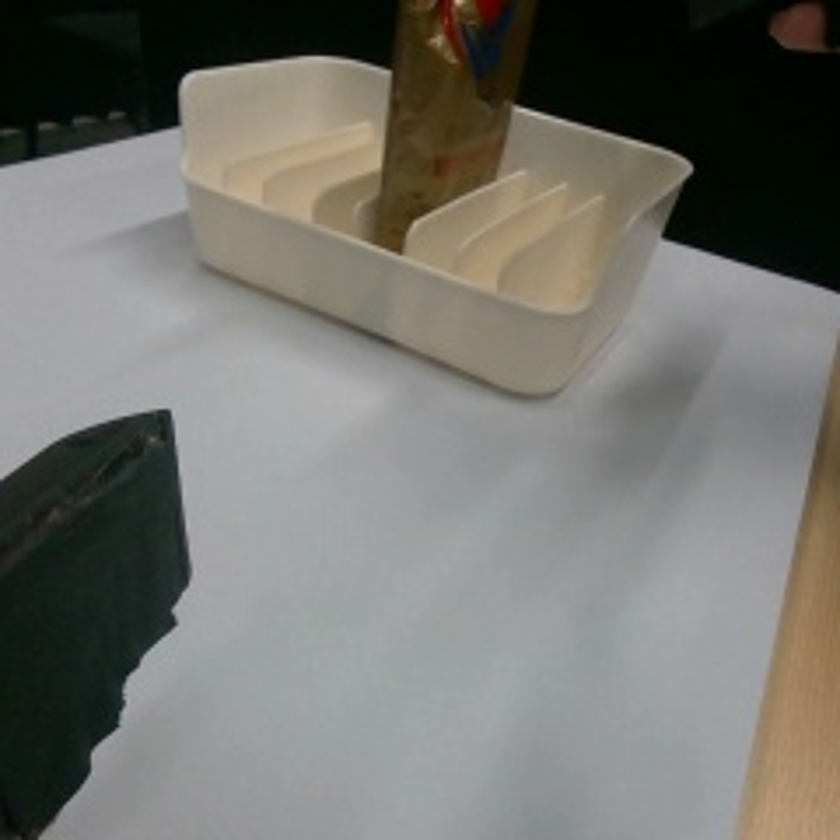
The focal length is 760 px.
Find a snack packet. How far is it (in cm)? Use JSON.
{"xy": [460, 36], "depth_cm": 30.6}
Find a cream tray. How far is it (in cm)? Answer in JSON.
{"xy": [505, 292], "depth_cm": 32.1}
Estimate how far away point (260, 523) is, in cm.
25.8
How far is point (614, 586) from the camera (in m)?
0.261
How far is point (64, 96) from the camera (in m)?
2.161
